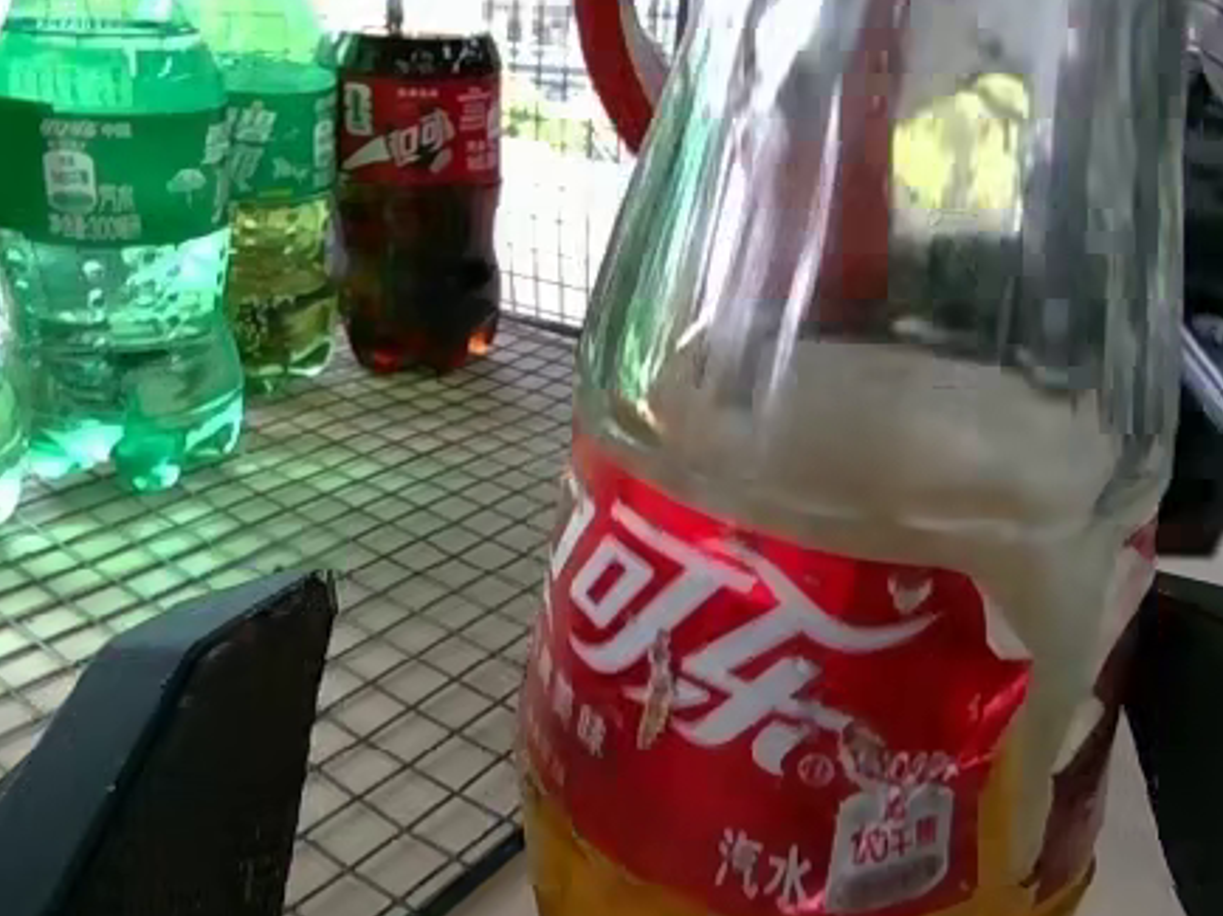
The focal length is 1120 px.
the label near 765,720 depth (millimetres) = 80
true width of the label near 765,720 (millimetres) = 38
